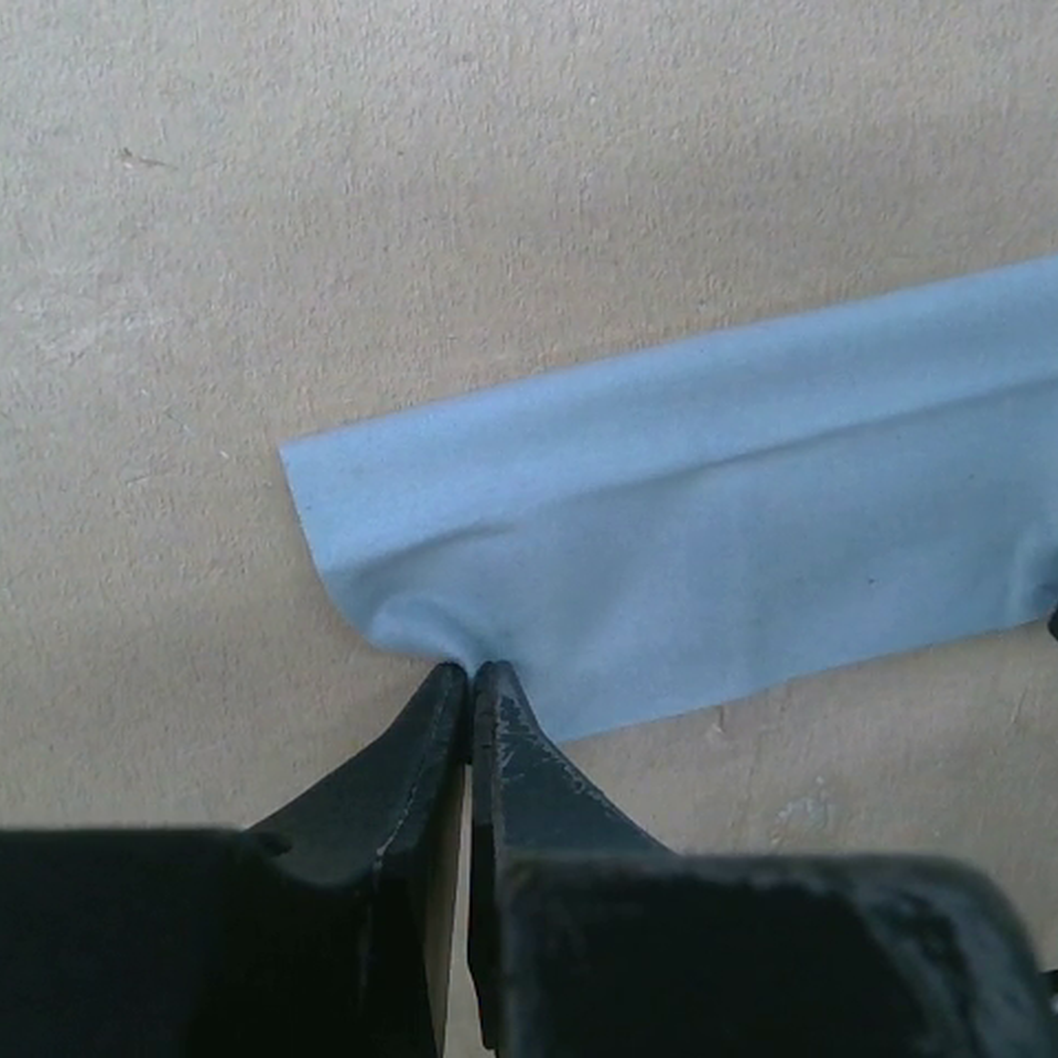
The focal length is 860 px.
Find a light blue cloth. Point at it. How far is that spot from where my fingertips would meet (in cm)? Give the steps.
Where the fingertips would meet: pixel (472, 681), depth ≈ 14.8 cm
Light blue cloth: pixel (677, 527), depth ≈ 15.0 cm
Ahead = object depth - fingertip depth = 15.0 - 14.8 = 0.2 cm
Right of the fingertips ≈ 3.6 cm
Down from the fingertips ≈ -2.6 cm
Distance = √(ahead² + right² + down²) = √(0.2² + 3.6² + (-2.6)²) = 4.4 cm
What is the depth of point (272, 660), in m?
0.146
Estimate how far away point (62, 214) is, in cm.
12.5
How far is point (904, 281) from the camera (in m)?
0.146
